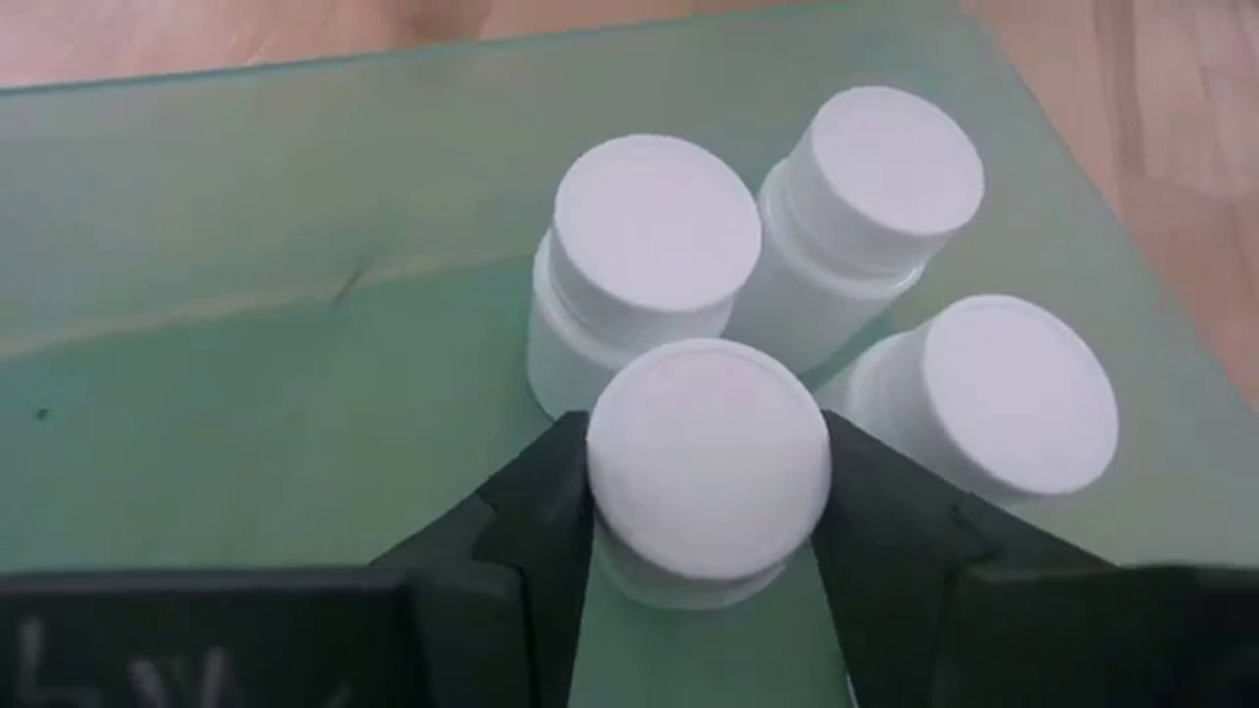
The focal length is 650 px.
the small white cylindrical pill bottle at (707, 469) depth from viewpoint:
92 mm.
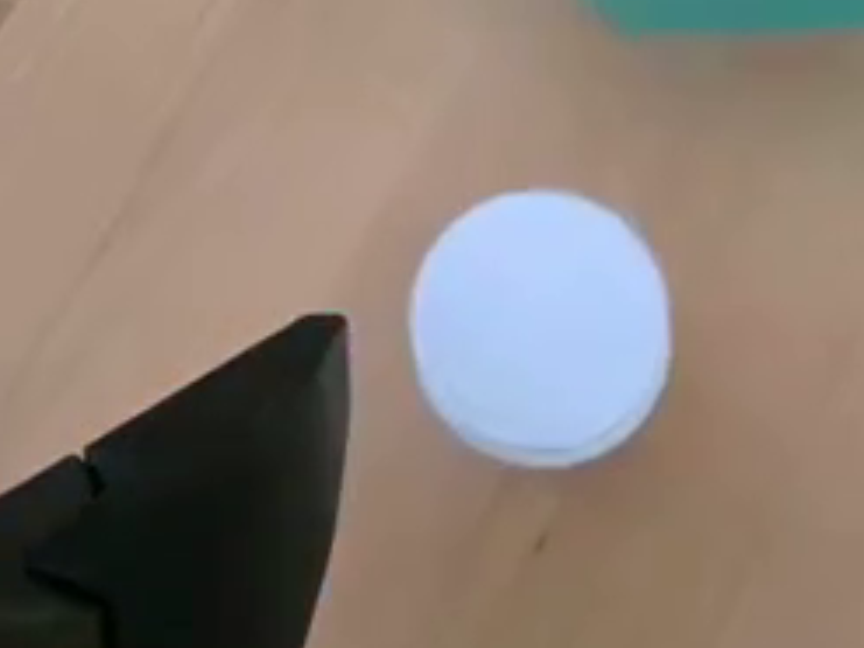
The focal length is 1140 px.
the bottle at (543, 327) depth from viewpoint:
144 mm.
